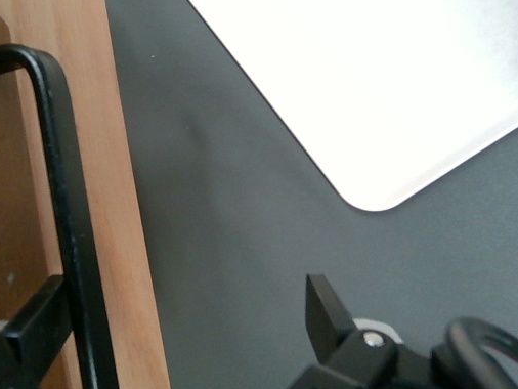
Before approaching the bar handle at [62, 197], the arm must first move 4 centimetres left and 4 centimetres up.
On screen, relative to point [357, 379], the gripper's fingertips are higher.
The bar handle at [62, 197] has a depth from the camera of 14 centimetres.
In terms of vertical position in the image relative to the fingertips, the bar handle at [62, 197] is further up.
